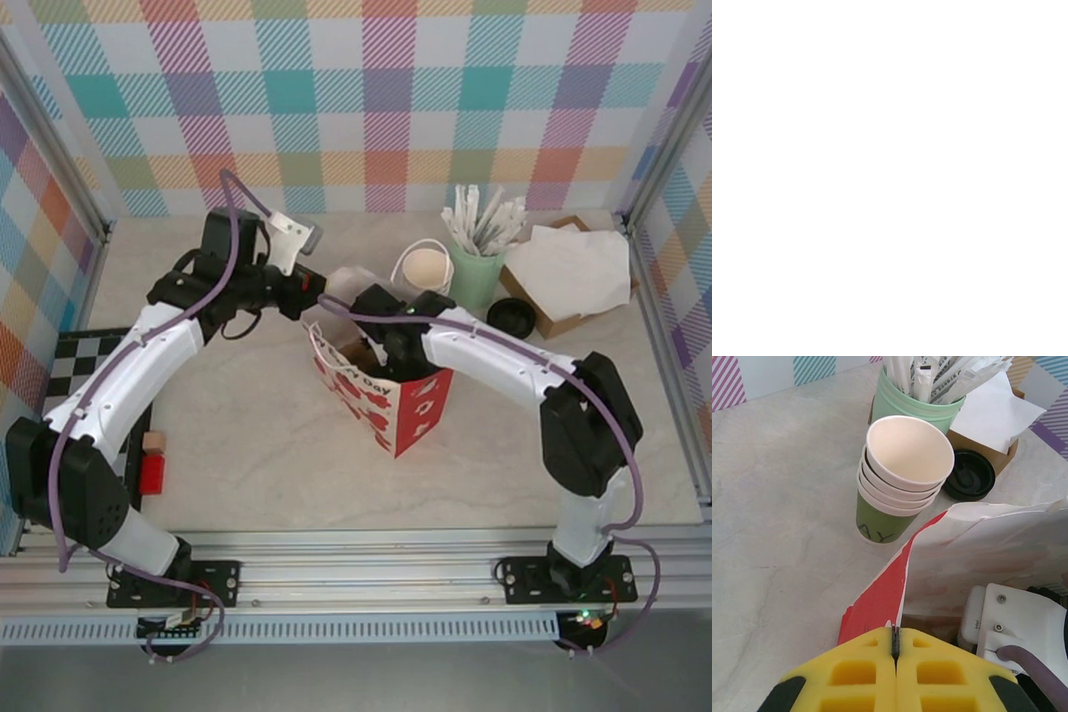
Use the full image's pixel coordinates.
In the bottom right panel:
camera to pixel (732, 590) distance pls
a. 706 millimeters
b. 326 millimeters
b
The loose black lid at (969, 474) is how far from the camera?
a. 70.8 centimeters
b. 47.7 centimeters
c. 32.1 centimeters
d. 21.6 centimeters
b
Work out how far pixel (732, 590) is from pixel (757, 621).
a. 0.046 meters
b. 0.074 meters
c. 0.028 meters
a
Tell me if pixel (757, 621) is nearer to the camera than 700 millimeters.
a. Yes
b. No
a
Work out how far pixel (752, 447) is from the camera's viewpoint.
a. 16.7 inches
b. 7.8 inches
a
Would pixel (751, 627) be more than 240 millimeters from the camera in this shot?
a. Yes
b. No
a
